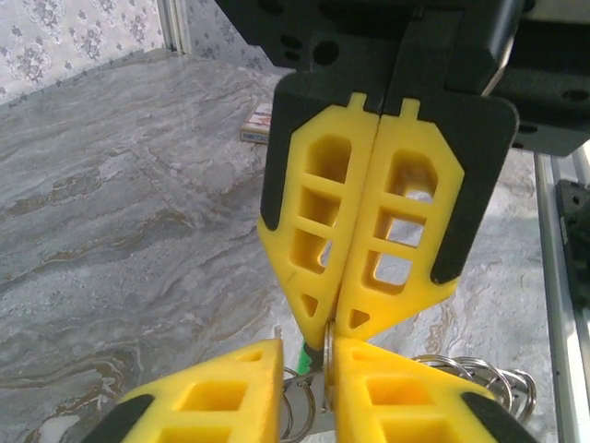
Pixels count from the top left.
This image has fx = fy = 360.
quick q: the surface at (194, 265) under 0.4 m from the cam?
yes

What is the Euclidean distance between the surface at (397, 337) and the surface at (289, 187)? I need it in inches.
9.0 in or so.

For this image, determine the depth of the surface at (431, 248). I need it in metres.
Estimated at 0.079 m.

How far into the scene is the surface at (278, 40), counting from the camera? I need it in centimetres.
Roughly 10.0 cm.

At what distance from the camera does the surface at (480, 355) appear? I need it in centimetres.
About 27.3 cm.

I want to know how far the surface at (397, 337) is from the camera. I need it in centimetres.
I'd estimate 28.1 cm.

